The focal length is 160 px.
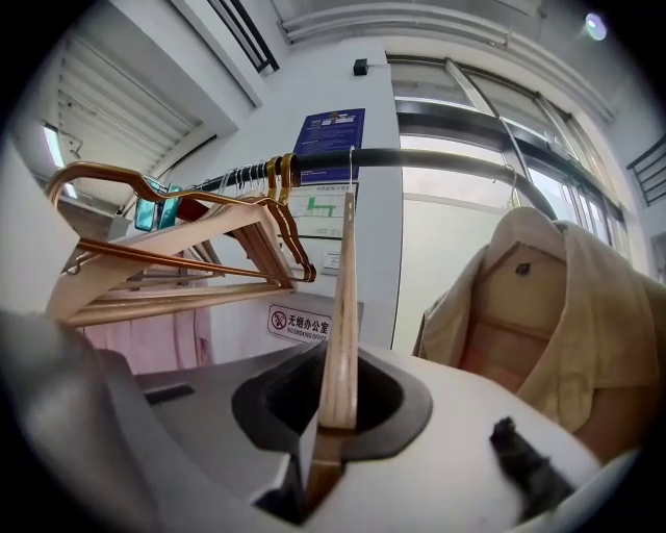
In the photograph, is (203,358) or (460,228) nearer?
(203,358)

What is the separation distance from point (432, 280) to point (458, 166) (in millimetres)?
703

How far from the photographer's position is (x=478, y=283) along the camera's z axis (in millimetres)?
192

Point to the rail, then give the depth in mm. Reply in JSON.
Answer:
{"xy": [438, 158], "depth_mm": 152}

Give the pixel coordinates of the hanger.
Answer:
[340, 303]

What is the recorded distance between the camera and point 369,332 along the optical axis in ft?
1.418

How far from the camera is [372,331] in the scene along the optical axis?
1.414 ft

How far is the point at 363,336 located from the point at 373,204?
41.2cm

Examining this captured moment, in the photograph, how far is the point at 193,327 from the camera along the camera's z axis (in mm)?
429

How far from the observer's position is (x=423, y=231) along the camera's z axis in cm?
78.2

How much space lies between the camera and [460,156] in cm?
14.4

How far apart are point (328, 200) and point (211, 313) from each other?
764 millimetres

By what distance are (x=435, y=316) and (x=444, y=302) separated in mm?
28

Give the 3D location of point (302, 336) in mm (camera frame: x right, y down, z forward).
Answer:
(-109, 248, 513)

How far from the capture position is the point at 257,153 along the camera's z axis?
0.720 meters

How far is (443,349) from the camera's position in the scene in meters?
0.183

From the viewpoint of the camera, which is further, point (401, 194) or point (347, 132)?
point (347, 132)

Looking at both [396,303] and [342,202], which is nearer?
[396,303]

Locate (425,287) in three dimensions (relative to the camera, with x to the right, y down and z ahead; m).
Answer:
(0.461, 0.115, 0.729)
